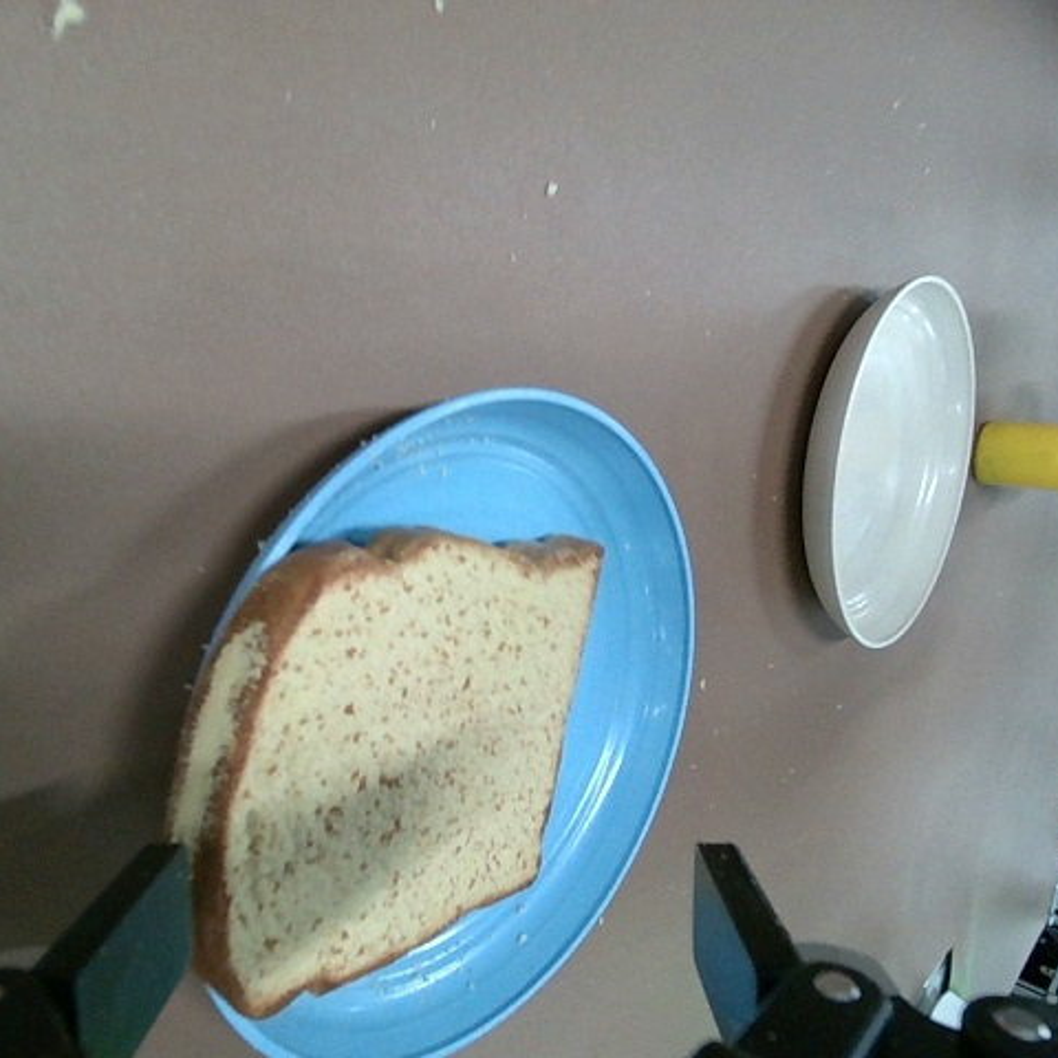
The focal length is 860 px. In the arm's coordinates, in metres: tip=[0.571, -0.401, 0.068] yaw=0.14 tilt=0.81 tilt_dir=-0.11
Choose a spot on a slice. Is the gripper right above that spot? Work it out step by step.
Slice: at (375, 728)
Going straight down, the gripper lands at: (341, 795)
Error right in the picture ~ 0.012 m
Error up in the picture ~ 0.011 m
Picture right, in the arm's axes = (cos(yaw), sin(yaw)) = (cos(0.14), sin(0.14)) = (0.990, 0.140)
Picture up, in the arm's axes = (-sin(yaw), cos(yaw)) = (-0.140, 0.990)
Move = error right * picture right + error up * picture up = 0.012 * (0.990, 0.140) + 0.011 * (-0.140, 0.990) = (0.010, 0.013) m
New position = tip + move = (0.571, -0.401) + (0.010, 0.013) = (0.581, -0.388) m
Distance to move = sqrt(0.010**2 + 0.013**2) = 0.016 m
Lined up (within 0.02 m)? 0.016 < 0.02, so yes
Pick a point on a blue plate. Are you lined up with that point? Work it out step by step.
Blue plate: at (499, 463)
Going straight down, the gripper lands at: (341, 795)
Error right in the picture ~ 0.086 m
Error up in the picture ~ 0.058 m
Picture right, in the arm's axes = (cos(yaw), sin(yaw)) = (cos(0.14), sin(0.14)) = (0.990, 0.140)
Picture up, in the arm's axes = (-sin(yaw), cos(yaw)) = (-0.140, 0.990)
Move = error right * picture right + error up * picture up = 0.086 * (0.990, 0.140) + 0.058 * (-0.140, 0.990) = (0.077, 0.069) m
New position = tip + move = (0.571, -0.401) + (0.077, 0.069) = (0.648, -0.332) m
Distance to move = sqrt(0.077**2 + 0.069**2) = 0.103 m
Lined up (within 0.02 m)? 0.103 >= 0.02, so no
